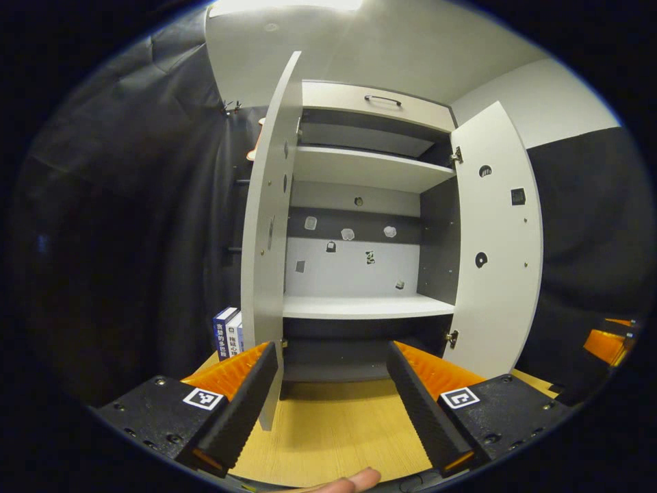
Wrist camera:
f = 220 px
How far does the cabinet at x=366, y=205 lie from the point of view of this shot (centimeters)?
Around 77.1cm.
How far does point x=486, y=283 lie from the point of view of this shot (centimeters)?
Around 39.4cm.
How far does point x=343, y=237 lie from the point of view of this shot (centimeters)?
Around 76.2cm.
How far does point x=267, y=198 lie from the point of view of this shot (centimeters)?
Around 25.2cm.
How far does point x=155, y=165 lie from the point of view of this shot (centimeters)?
Around 43.7cm.
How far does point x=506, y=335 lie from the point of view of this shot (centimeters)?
Around 30.0cm.
